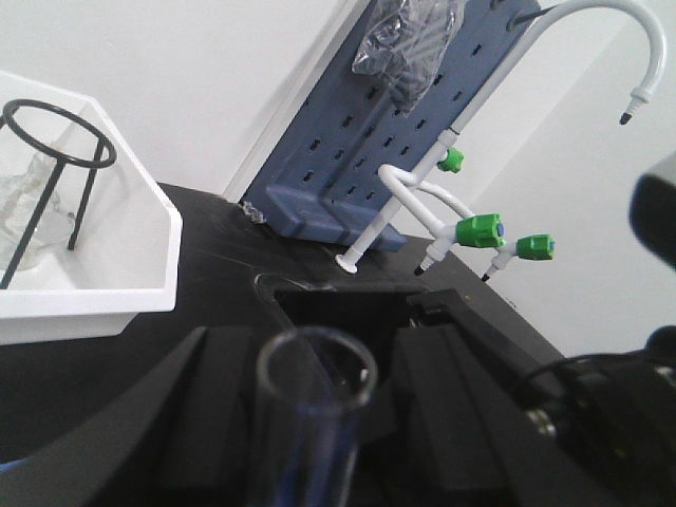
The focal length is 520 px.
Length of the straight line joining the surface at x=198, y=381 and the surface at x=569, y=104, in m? 1.434 metres
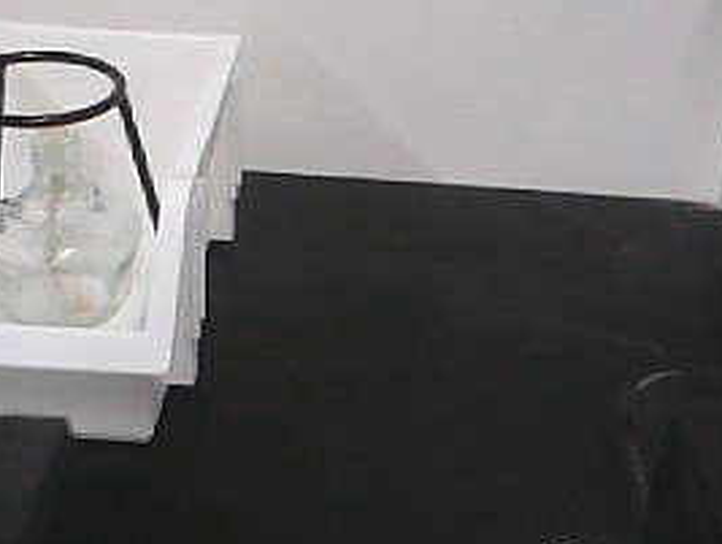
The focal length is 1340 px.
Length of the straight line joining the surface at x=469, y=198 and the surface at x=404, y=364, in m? 0.178 metres
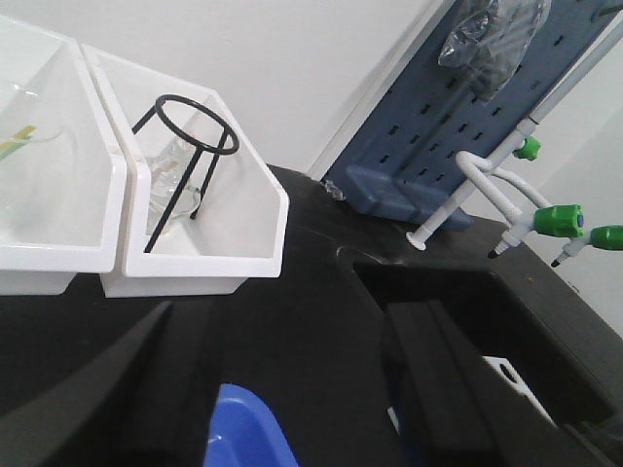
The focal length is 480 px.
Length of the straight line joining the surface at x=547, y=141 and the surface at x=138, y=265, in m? 1.169 metres
